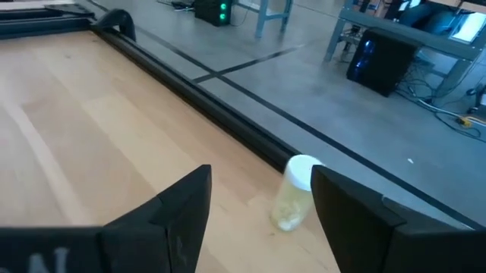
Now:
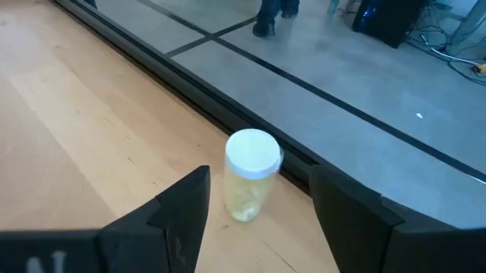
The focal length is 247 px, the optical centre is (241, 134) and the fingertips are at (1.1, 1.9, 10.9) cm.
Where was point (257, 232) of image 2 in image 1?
[297, 240]
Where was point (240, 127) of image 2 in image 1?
[275, 153]
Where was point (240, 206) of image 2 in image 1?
[285, 217]
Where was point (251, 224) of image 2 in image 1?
[293, 233]
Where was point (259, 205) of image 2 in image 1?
[301, 218]
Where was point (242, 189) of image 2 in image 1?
[287, 204]
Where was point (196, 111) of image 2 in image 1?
[236, 139]
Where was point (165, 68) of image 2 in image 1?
[206, 100]
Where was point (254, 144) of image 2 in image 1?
[307, 163]
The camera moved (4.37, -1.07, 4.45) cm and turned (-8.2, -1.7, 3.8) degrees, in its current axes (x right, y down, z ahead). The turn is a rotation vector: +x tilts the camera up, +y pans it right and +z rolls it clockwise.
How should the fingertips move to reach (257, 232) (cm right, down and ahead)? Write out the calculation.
Match in image 1: (297, 240)
Lens distortion: small
Corrected for the turn = (297, 240) rotated by (8.2, 1.7, -3.8) degrees = (307, 197)
Parallax in x = 307 - 257 = 50 px
Pixels from centre = 307 - 241 = 66 px
Depth = (focal length * move right - pixels from centre * move ahead) / parallax = (247 * 4.37 - 66 * 4.45) / 50 = (1079.39 - 293.7) / 50 = 785.69 / 50 = 15.7 cm
Right of the camera = (x - centre x) * depth / focal length = (257 - 241) * 15.7 / 247 = 1.0 cm
Down from the camera = (y - centre y) * depth / focal length = (232 - 134) * 15.7 / 247 = 6.2 cm
From the fingertips = (right, down, depth) - fingertips = (1.0, 6.2, 15.7) - (1.1, 1.9, 10.9) = (-0.1, 4.3, 4.8) cm
Between the fingers? no
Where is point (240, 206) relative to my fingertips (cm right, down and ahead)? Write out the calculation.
Match in image 1: (285, 217)
Lens distortion: small
Corrected for the turn = (285, 217) rotated by (8.2, 1.7, -3.8) degrees = (295, 176)
Parallax in x = 295 - 240 = 55 px
Pixels from centre = 295 - 241 = 54 px
Depth = (focal length * move right - pixels from centre * move ahead) / parallax = (247 * 4.37 - 54 * 4.45) / 55 = (1079.39 - 240.3) / 55 = 839.09 / 55 = 15.3 cm
Right of the camera = (x - centre x) * depth / focal length = (240 - 241) * 15.3 / 247 = -0.1 cm
Down from the camera = (y - centre y) * depth / focal length = (206 - 134) * 15.3 / 247 = 4.5 cm
From the fingertips = (right, down, depth) - fingertips = (-0.1, 4.5, 15.3) - (1.1, 1.9, 10.9) = (-1.2, 2.6, 4.4) cm
Between the fingers? no
